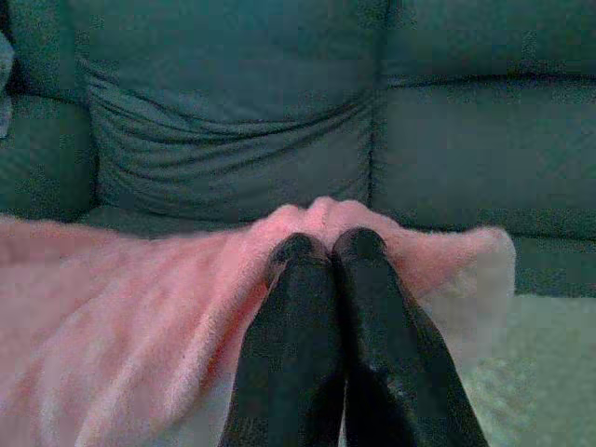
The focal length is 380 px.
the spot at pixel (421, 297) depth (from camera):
10 centimetres
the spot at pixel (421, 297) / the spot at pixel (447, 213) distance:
53 centimetres
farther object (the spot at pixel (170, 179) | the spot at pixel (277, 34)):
The spot at pixel (170, 179)
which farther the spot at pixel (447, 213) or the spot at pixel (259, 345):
The spot at pixel (447, 213)
